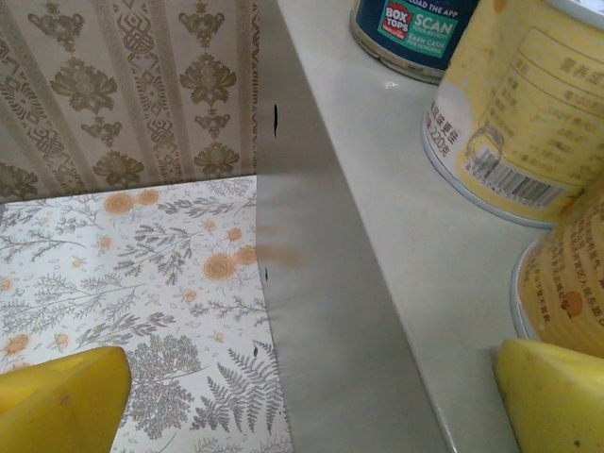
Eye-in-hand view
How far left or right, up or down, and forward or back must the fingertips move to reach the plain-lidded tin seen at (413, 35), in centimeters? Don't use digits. right four centimetres / up eight centimetres / forward ten centimetres
